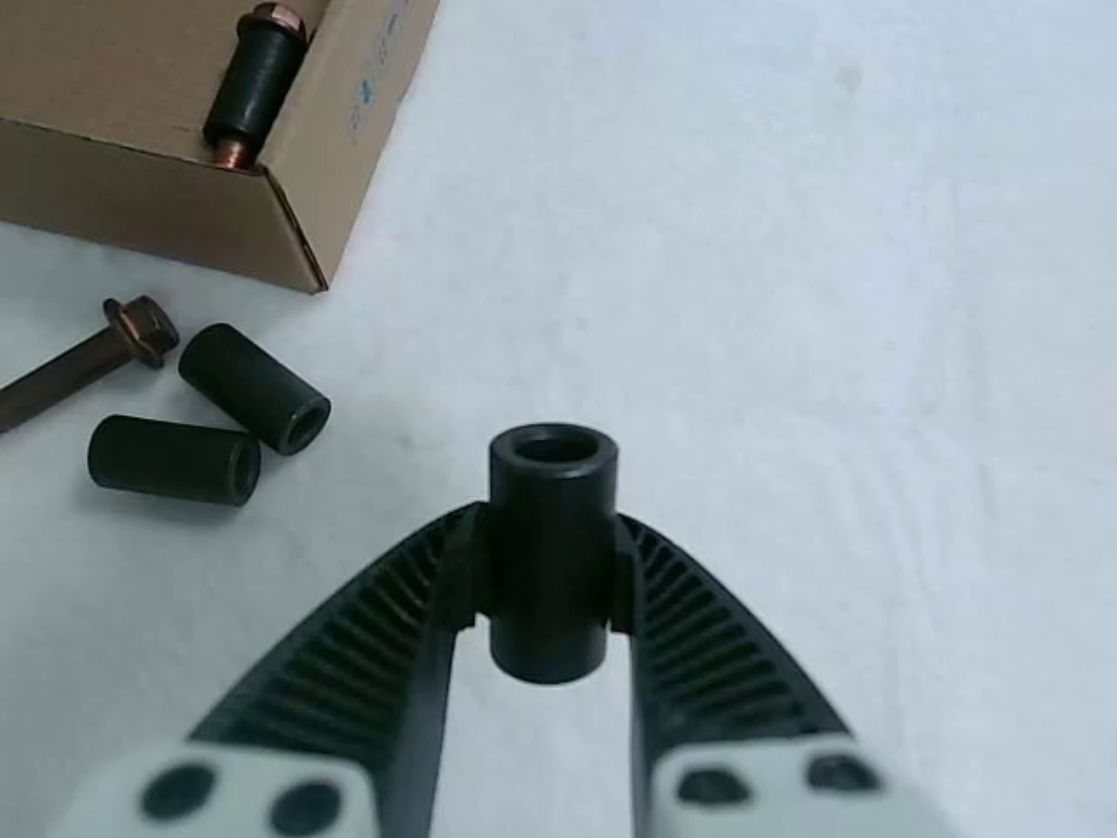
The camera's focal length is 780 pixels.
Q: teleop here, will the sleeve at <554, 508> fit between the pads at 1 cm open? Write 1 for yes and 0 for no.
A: 0
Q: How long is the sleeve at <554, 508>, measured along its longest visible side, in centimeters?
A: 4 cm
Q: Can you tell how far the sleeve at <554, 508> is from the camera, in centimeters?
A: 12 cm
